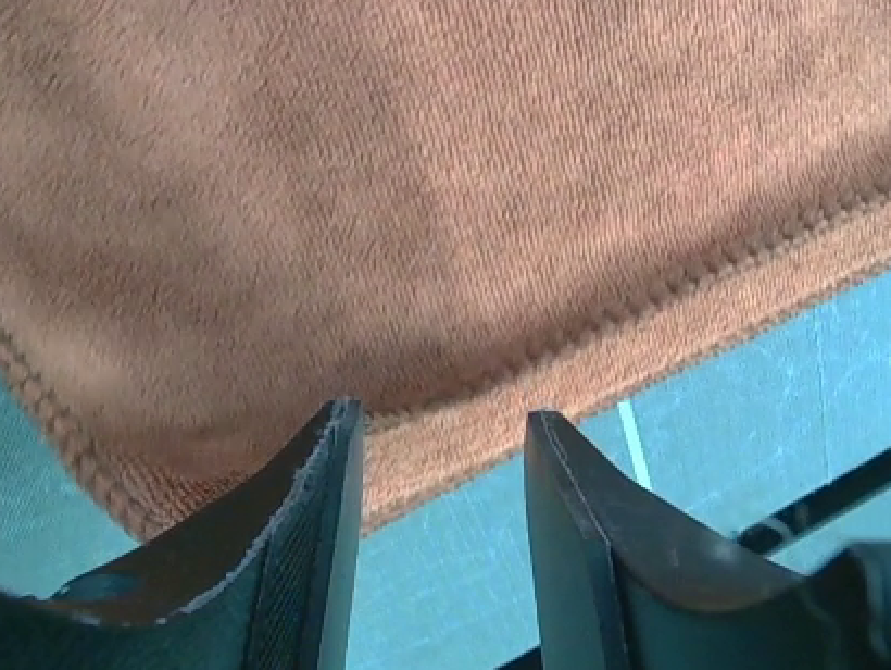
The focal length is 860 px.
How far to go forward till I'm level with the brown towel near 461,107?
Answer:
~3.9 centimeters
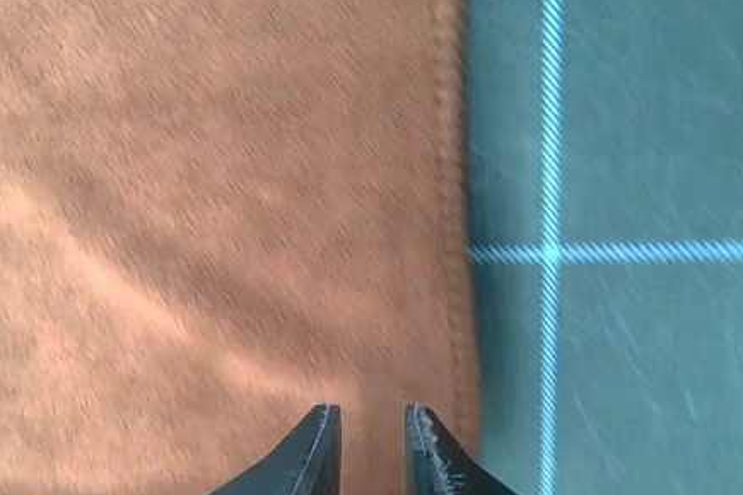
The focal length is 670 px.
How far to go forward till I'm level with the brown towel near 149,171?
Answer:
~6.9 centimeters
